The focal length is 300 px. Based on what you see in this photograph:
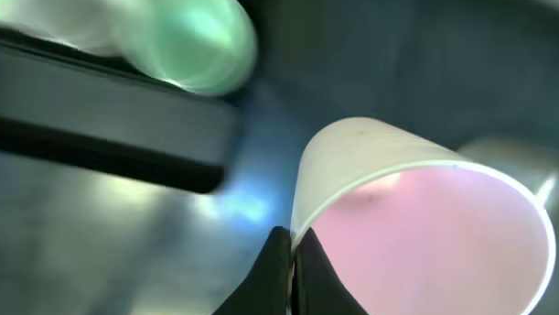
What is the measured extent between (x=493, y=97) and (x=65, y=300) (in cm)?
55.2

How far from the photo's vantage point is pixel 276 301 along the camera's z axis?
6.2 cm

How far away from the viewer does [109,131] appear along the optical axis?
292 millimetres

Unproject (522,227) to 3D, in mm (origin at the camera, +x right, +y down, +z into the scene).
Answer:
(84, 24, 102)

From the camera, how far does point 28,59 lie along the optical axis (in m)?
0.266

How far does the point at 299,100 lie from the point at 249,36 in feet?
0.270

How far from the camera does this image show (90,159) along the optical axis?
29.3 centimetres

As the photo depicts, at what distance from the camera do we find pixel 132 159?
0.301 metres

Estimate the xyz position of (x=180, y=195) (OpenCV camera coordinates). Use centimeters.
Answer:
(-10.7, 4.1, 31.9)

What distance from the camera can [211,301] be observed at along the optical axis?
35.1cm

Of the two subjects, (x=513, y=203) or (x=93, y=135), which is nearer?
(x=513, y=203)

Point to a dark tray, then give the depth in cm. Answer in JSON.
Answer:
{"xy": [101, 135], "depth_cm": 29.1}

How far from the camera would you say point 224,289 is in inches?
13.81

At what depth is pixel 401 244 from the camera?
14.9 centimetres

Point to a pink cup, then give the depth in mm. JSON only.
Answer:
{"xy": [357, 164], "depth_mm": 96}

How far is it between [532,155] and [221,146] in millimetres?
414

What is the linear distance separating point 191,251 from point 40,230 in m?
0.152

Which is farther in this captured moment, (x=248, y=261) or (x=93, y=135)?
(x=248, y=261)
